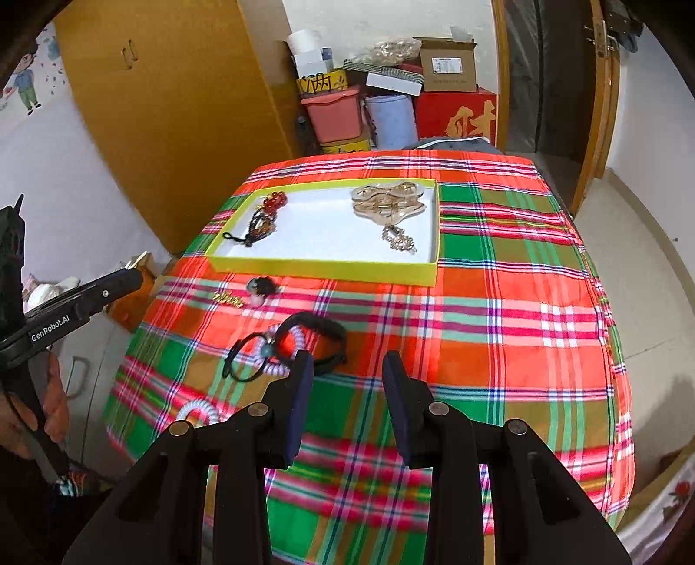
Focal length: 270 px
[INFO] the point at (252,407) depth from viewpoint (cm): 8
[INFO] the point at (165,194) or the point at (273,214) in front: point at (273,214)
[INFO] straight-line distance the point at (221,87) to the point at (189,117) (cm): 16
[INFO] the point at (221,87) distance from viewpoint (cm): 56
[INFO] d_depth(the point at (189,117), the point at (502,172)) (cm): 27
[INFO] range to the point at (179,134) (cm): 66
